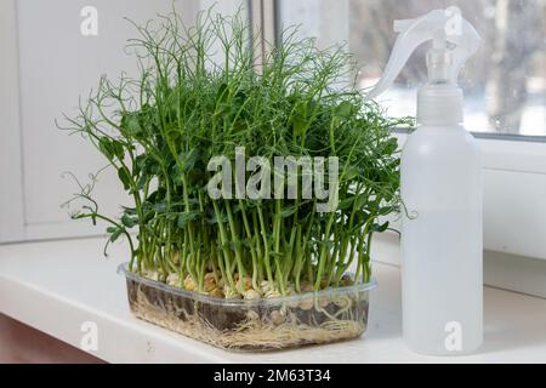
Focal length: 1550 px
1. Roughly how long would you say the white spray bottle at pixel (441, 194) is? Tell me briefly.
Around 20.4 cm, longest side.
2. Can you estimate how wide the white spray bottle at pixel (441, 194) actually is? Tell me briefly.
About 4.6 cm across.
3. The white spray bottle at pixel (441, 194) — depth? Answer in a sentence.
That's 90.8 cm.
